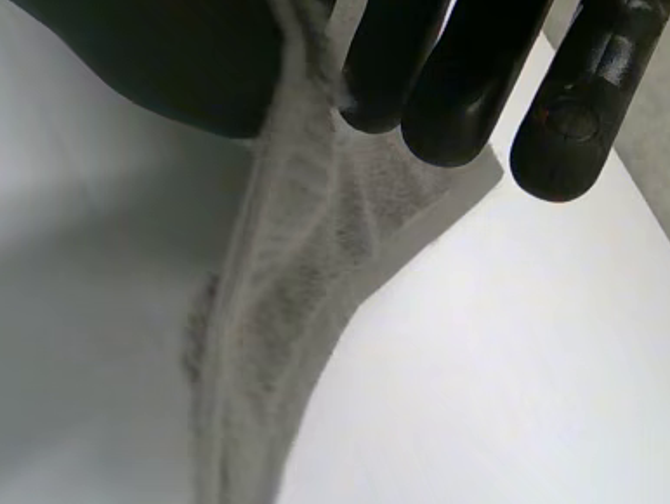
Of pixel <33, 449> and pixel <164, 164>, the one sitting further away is pixel <164, 164>.
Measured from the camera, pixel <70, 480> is 21.6 cm away.
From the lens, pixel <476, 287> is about 39.4 cm away.
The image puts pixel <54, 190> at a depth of 24.5 cm.
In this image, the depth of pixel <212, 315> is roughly 27.1 cm.
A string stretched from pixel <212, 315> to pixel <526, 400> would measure 19.9 cm.
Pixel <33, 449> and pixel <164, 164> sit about 12.0 cm from each other.
